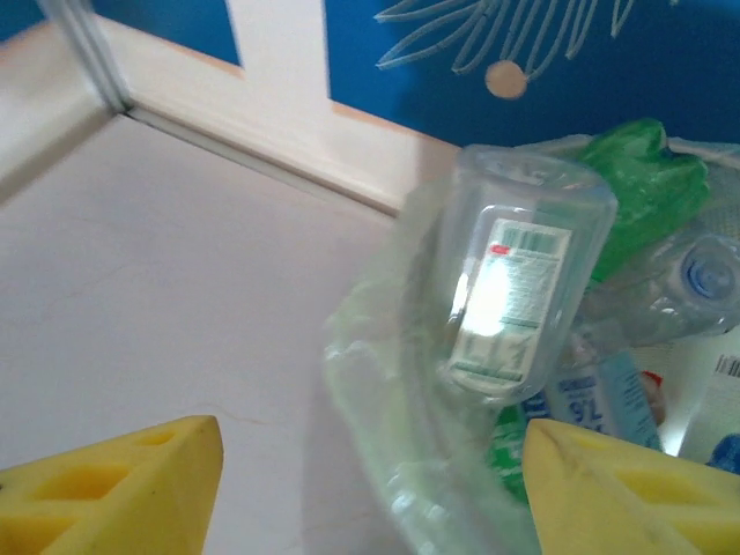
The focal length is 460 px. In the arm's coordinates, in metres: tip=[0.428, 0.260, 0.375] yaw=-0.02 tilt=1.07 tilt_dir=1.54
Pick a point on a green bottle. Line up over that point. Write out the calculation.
Green bottle: at (659, 184)
Going straight down, the gripper lands at: (357, 551)
Gap right in the picture ≈ 0.136 m
Gap up in the picture ≈ 0.133 m
Picture right, in the arm's axes = (cos(yaw), sin(yaw)) = (cos(-0.02), sin(-0.02)) = (1.000, -0.020)
Picture up, in the arm's axes = (-sin(yaw), cos(yaw)) = (0.020, 1.000)
Move = gap right · picture right + gap up · picture up = 0.136 · (1.000, -0.020) + 0.133 · (0.020, 1.000) = (0.139, 0.130) m
New position = tip + move = (0.428, 0.260) + (0.139, 0.130) = (0.567, 0.390) m
Distance to move = √(0.139² + 0.130²) = 0.190 m
Lined up before moving (within 0.02 m)? 0.190 ≥ 0.02, so no
